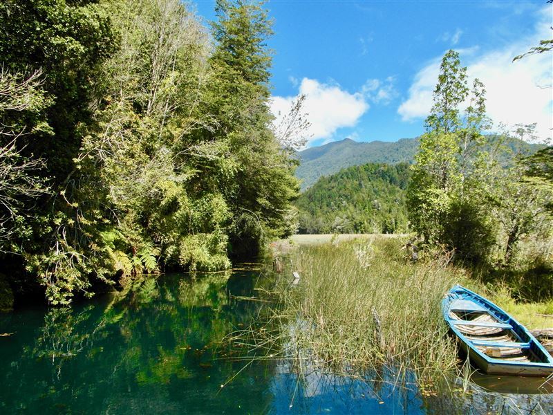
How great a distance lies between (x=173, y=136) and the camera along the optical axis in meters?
14.1

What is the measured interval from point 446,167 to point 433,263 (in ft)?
16.7

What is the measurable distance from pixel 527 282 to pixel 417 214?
4227 millimetres

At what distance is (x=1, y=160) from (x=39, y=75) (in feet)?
6.01

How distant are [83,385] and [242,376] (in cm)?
226

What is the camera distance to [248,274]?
49.2 feet

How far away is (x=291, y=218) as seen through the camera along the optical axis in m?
28.6

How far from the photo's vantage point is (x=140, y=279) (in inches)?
530

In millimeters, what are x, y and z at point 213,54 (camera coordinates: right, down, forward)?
(-3722, -9011, 20375)

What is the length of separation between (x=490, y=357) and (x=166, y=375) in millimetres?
4793

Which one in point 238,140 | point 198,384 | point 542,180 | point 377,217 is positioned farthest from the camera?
point 377,217

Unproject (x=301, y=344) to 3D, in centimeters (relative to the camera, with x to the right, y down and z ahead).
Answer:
(40, 223, 566)

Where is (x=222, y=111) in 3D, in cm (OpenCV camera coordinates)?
(-258, -455, 1644)

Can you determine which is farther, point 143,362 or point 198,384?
point 143,362

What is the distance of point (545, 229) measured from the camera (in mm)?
9617

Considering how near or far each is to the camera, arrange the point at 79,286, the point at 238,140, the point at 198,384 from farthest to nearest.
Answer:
1. the point at 238,140
2. the point at 79,286
3. the point at 198,384

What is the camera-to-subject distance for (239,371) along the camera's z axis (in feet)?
17.2

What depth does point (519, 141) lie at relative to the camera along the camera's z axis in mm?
10609

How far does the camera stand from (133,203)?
459 inches

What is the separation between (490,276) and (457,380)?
556 cm

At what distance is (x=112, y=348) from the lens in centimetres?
643

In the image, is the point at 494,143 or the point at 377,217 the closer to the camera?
the point at 494,143
